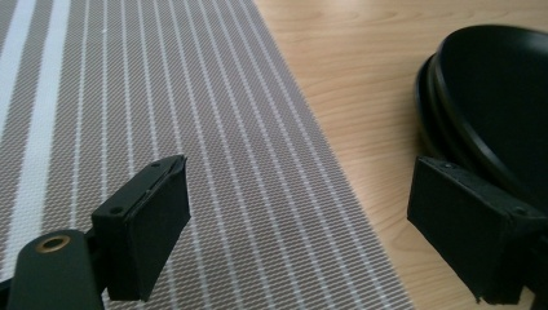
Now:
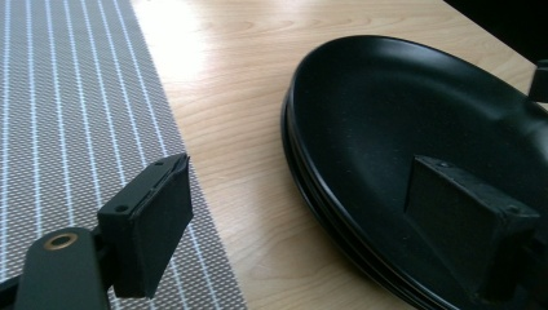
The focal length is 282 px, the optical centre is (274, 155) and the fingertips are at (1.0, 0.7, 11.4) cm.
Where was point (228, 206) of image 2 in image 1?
[364, 180]
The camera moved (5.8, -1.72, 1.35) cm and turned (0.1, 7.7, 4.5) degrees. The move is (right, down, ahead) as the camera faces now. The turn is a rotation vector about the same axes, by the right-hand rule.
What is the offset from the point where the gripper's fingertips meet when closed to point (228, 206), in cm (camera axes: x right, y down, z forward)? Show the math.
Same point in image 1: (364, 180)
Lens distortion: small
With the camera's turn undone = (364, 180) rotated by (-0.1, -7.7, -4.5) degrees = (325, 174)
Parallax in x = 325 − 228 = 97 px
Pixels from centre = 325 − 274 = 51 px
Depth = (focal length × move right − pixels from centre × move ahead) / parallax = (282 × 5.8 − 51 × 1.35) / 97 = (1635.6 − 68.85) / 97 = 1566.75 / 97 = 16.2 cm
Right of the camera = (x − centre x) × depth / focal length = (228 − 274) × 16.2 / 282 = -2.6 cm
Down from the camera = (y − centre y) × depth / focal length = (206 − 155) × 16.2 / 282 = 2.9 cm
From the fingertips = (right, down, depth) − fingertips = (-2.6, 2.9, 16.2) − (1.0, 0.7, 11.4) = (-3.6, 2.2, 4.8) cm
Between the fingers? no
